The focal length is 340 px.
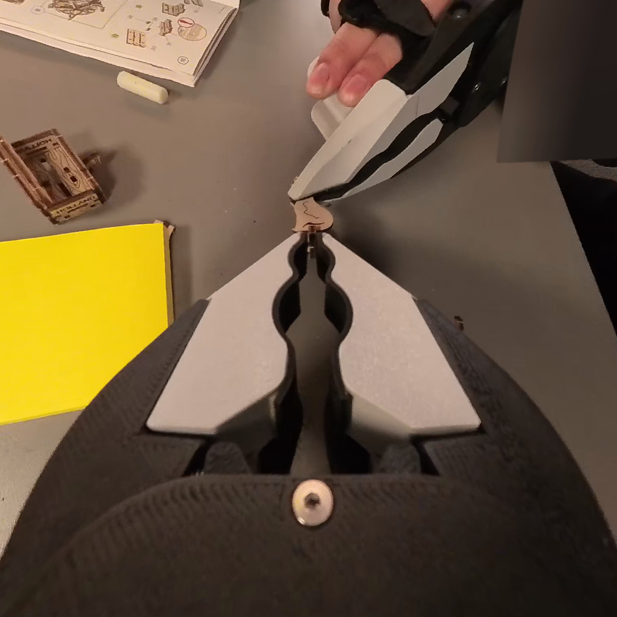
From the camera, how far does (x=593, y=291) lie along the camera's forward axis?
192mm

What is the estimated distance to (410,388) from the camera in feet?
0.242

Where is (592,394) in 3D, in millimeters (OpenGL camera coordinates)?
(142, -41, -173)

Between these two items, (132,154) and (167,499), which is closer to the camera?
(167,499)

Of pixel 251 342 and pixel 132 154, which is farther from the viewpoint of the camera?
pixel 132 154

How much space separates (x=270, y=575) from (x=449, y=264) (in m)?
0.172

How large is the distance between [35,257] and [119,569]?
5.94 inches

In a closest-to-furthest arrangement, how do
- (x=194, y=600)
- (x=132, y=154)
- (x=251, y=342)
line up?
(x=194, y=600) → (x=251, y=342) → (x=132, y=154)

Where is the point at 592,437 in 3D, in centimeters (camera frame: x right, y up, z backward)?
(13.4, -5.9, -16.6)

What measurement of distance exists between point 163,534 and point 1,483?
0.126m

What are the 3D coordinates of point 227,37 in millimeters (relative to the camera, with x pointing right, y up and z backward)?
(-57, 193, -220)

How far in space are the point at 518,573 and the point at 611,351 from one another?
0.626 feet

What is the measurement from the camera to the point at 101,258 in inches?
6.04

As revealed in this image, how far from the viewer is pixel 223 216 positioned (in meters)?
0.177

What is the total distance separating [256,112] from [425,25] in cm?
11.0

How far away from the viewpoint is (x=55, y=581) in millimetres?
48

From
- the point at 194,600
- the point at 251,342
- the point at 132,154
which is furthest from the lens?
the point at 132,154

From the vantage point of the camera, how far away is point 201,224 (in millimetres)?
174

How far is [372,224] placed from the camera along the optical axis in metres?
0.187

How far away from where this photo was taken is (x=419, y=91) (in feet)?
0.437

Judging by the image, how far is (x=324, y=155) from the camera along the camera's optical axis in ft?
0.475

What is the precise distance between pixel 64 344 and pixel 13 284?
0.036 m

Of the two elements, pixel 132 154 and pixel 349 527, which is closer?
pixel 349 527
